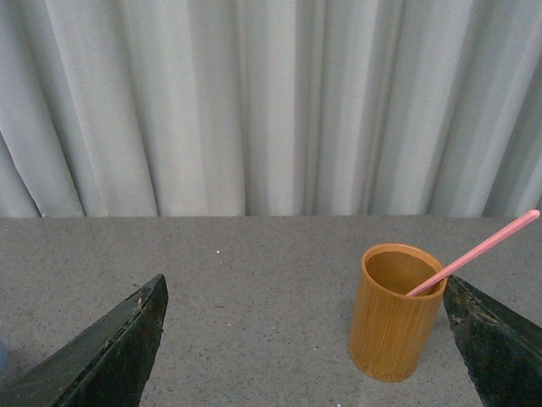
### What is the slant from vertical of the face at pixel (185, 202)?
1°

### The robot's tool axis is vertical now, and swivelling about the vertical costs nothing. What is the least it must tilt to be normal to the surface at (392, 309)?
89°

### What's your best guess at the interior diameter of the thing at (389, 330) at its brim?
7.5 cm

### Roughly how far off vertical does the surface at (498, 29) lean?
2°

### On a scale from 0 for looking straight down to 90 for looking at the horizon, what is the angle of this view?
60°

